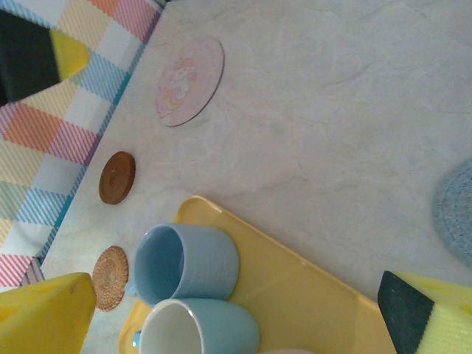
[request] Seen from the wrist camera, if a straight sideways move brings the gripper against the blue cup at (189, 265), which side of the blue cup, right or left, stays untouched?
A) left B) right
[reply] A
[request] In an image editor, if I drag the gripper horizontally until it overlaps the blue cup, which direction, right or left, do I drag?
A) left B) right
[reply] A
